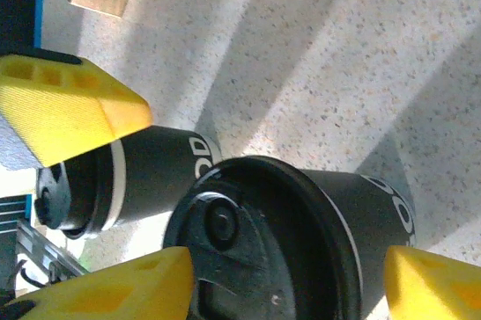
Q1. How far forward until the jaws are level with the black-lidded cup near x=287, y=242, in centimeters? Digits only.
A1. 1.1

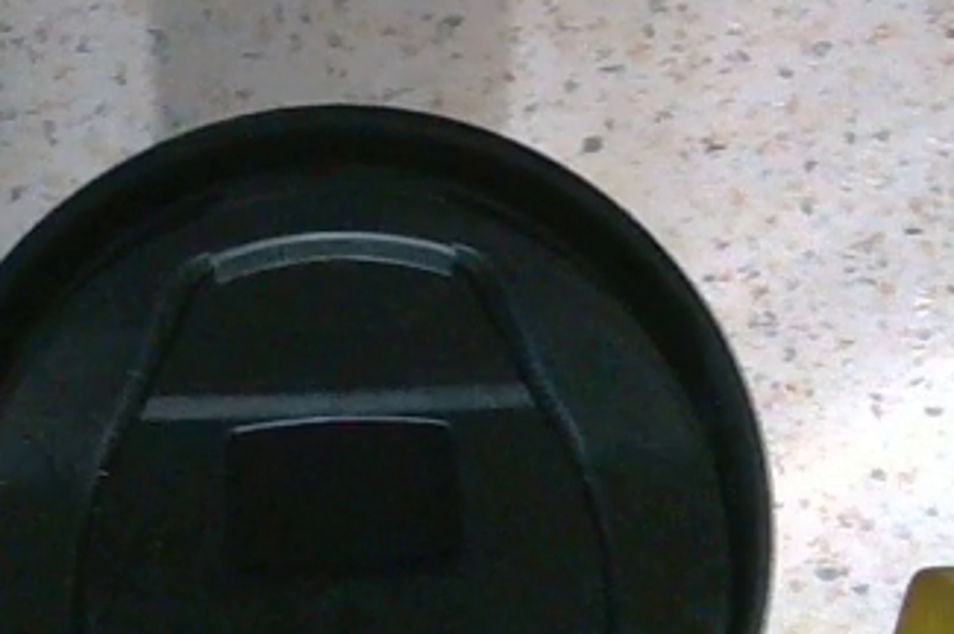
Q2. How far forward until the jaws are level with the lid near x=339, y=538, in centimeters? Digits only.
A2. 0.9

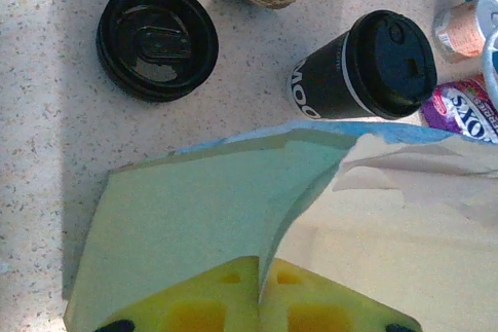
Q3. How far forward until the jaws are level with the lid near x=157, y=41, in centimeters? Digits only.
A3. 24.2

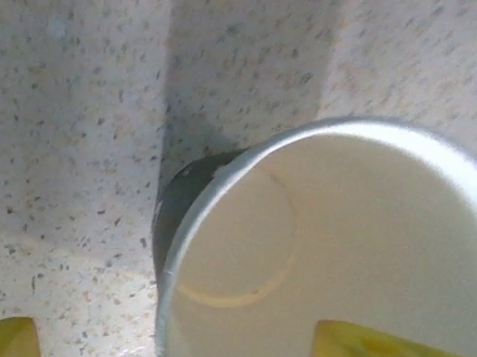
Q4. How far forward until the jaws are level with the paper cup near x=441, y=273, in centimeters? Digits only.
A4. 3.8

